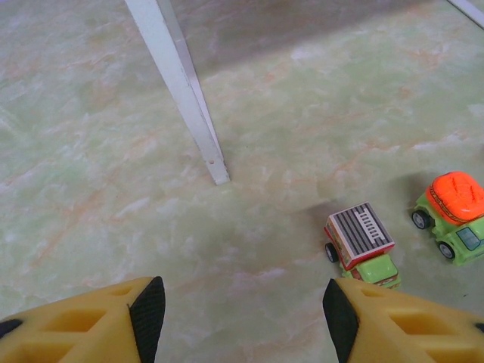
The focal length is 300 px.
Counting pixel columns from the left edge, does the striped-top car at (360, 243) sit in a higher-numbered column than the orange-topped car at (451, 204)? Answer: no
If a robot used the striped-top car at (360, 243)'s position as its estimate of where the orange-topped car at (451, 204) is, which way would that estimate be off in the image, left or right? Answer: left
